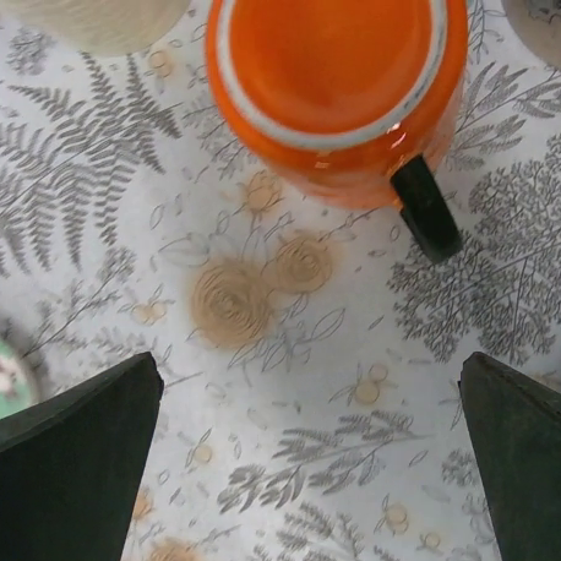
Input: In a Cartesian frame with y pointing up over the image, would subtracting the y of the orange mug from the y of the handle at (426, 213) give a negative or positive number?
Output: Negative.
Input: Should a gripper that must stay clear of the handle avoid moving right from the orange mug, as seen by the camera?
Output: Yes.
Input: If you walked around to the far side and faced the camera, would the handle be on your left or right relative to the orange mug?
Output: Left.
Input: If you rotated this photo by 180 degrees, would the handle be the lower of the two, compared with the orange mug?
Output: No.
